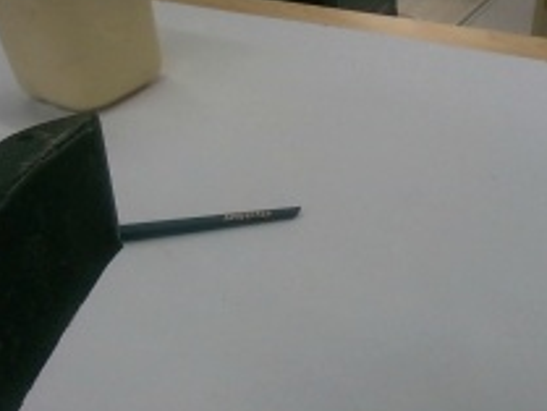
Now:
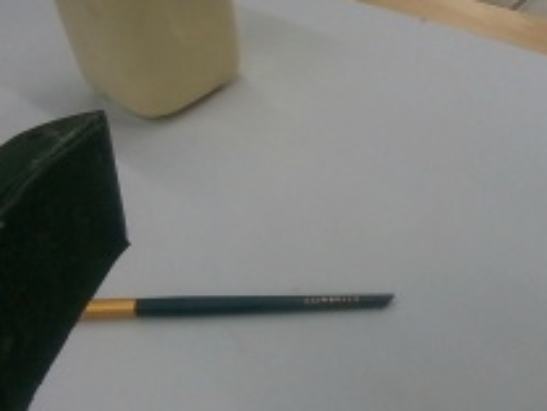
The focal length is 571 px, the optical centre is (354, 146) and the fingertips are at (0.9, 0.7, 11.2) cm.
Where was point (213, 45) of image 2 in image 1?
[137, 45]
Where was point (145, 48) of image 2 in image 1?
[75, 43]
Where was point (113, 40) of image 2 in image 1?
[46, 37]
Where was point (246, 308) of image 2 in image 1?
[176, 229]
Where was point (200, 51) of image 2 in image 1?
[125, 48]
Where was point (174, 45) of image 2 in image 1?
[101, 42]
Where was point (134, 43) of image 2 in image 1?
[65, 38]
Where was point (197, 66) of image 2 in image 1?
[123, 63]
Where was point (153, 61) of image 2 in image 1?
[83, 56]
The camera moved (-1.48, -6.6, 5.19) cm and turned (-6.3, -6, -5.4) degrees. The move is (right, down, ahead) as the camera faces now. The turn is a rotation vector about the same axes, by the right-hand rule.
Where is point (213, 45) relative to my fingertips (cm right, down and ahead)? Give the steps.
In image 1: (137, 45)
Lens distortion: small
Corrected for the turn = (137, 45) rotated by (6.3, 6, 5.4) degrees = (211, -34)
Shift in y = -34 − 45 = -79 px
Pixels from centre = -34 − 146 = -180 px
Depth = (focal length × move down − pixels from centre × move ahead) ÷ shift = (571 × (-6.6) − (-180) × 5.19) ÷ (-79) = (-3768.6 − (-934.2)) ÷ (-79) = -2834.4 ÷ (-79) = 35.9 cm
Right of the camera = (x − centre x) × depth ÷ focal length = (213 − 354) × 35.9 ÷ 571 = -8.9 cm
Down from the camera = (y − centre y) × depth ÷ focal length = (45 − 146) × 35.9 ÷ 571 = -6.4 cm
Offset = (right, down, depth) − fingertips = (-8.9, -6.4, 35.9) − (0.9, 0.7, 11.2) = (-9.8, -7.1, 24.7) cm
Between the fingers? no
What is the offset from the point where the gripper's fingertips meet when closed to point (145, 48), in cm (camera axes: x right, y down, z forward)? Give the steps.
In image 1: (75, 43)
Lens distortion: small
Corrected for the turn = (75, 43) rotated by (6.3, 6, 5.4) degrees = (153, -40)
Shift in y = -40 − 48 = -88 px
Pixels from centre = -40 − 146 = -186 px
Depth = (focal length × move down − pixels from centre × move ahead) ÷ shift = (571 × (-6.6) − (-186) × 5.19) ÷ (-88) = (-3768.6 − (-965.34)) ÷ (-88) = -2803.26 ÷ (-88) = 31.9 cm
Right of the camera = (x − centre x) × depth ÷ focal length = (145 − 354) × 31.9 ÷ 571 = -11.7 cm
Down from the camera = (y − centre y) × depth ÷ focal length = (48 − 146) × 31.9 ÷ 571 = -5.5 cm
Offset = (right, down, depth) − fingertips = (-11.7, -5.5, 31.9) − (0.9, 0.7, 11.2) = (-12.6, -6.2, 20.7) cm
Between the fingers? no
